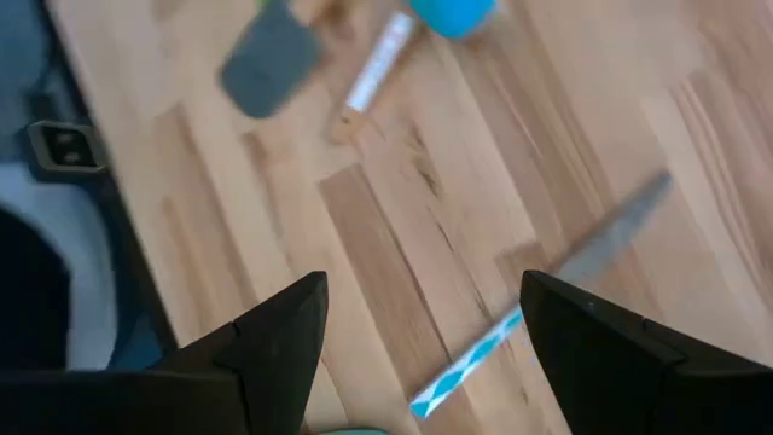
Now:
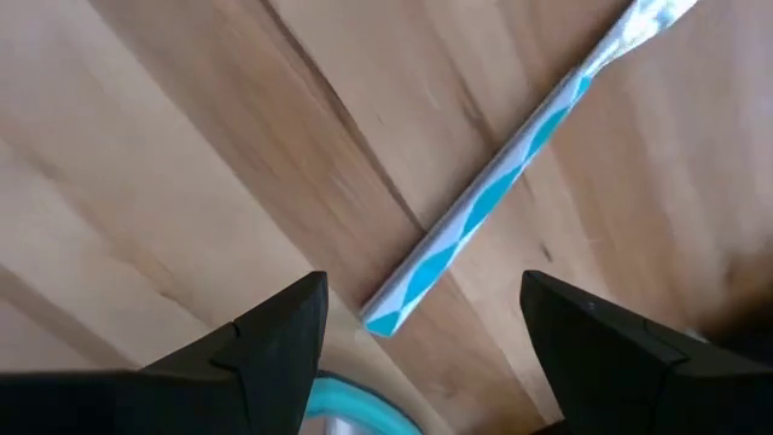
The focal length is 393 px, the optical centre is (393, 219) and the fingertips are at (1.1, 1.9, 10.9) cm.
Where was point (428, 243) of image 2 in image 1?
[452, 366]
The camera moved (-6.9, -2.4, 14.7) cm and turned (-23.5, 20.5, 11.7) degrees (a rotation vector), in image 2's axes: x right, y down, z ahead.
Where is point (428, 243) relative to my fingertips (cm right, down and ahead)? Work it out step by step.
In image 1: (452, 366)
Lens distortion: small
With the camera's turn undone = (452, 366) rotated by (23.5, -20.5, -11.7) degrees = (320, 198)
Disparity in x = 320 - 428 = -108 px
Pixels from centre = 320 - 393 = -73 px
Depth = (focal length * move right - pixels from centre * move ahead) / disparity = (393 * (-6.9) - (-73) * 14.7) / (-108) = (-2711.7 - (-1073.1)) / (-108) = -1638.6 / (-108) = 15.2 cm
Right of the camera = (x - centre x) * depth / focal length = (428 - 393) * 15.2 / 393 = 1.4 cm
Down from the camera = (y - centre y) * depth / focal length = (243 - 219) * 15.2 / 393 = 0.9 cm
Offset = (right, down, depth) - fingertips = (1.4, 0.9, 15.2) - (1.1, 1.9, 10.9) = (0.3, -1.0, 4.3) cm
Between the fingers? no
